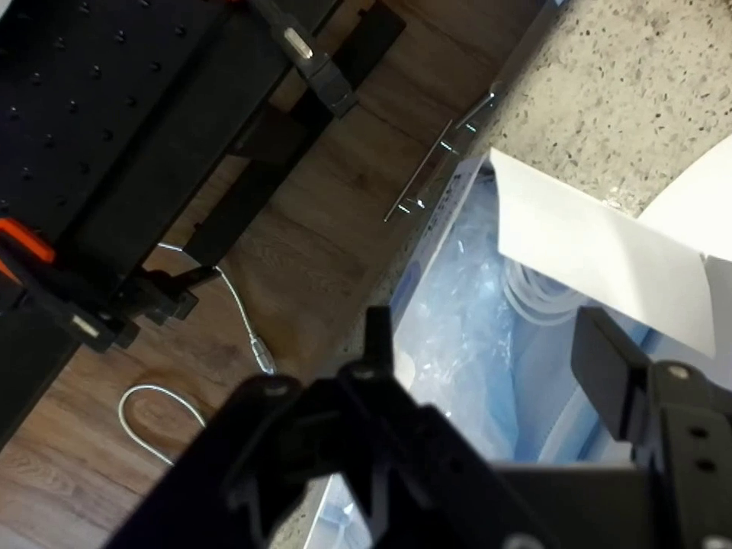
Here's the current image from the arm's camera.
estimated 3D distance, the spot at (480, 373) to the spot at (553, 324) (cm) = 4
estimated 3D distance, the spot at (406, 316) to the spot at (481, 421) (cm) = 6
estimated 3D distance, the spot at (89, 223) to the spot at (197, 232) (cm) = 75
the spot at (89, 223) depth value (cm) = 36
